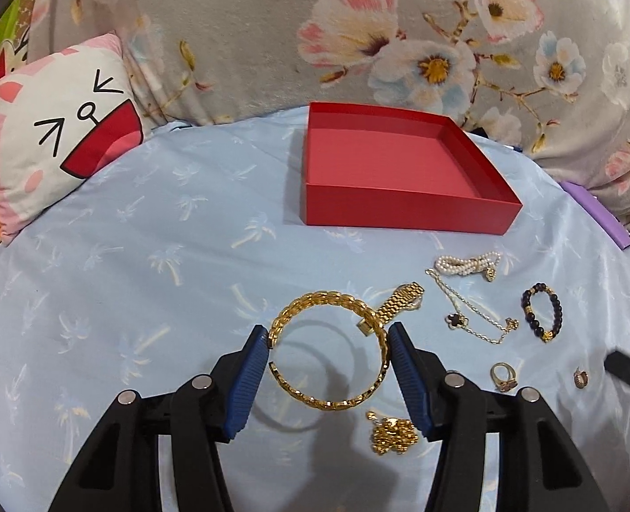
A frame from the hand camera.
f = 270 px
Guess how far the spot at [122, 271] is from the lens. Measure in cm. 20.2 cm
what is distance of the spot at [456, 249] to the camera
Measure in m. 0.246 m
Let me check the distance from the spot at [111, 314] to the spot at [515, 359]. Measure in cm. 31.7 cm
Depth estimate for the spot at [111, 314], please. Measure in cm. 16.7 cm
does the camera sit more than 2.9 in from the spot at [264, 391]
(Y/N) Y
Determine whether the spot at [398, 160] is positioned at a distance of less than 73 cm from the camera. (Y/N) Y
